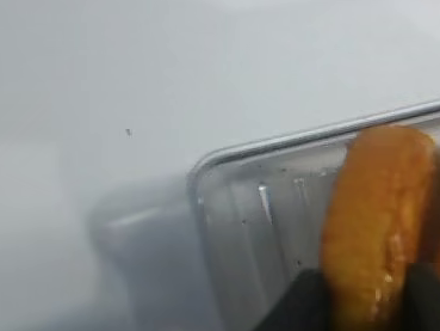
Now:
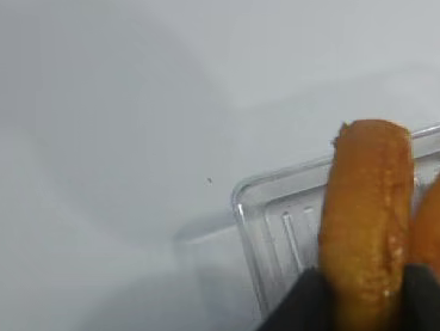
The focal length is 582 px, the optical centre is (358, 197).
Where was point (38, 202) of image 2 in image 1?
out of view
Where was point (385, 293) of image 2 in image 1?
moved
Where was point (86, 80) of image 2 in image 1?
out of view
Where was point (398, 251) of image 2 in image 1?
moved
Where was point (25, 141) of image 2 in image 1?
out of view
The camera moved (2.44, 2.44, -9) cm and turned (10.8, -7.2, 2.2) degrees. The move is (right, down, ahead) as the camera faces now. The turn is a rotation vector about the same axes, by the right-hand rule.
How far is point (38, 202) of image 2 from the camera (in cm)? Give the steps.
Same point in image 1: out of view, so can't triangulate
Depth ≈ 27.7 cm
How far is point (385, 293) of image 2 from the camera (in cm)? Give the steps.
Same point in image 1: it moved, so can't triangulate
Depth ≈ 10.6 cm
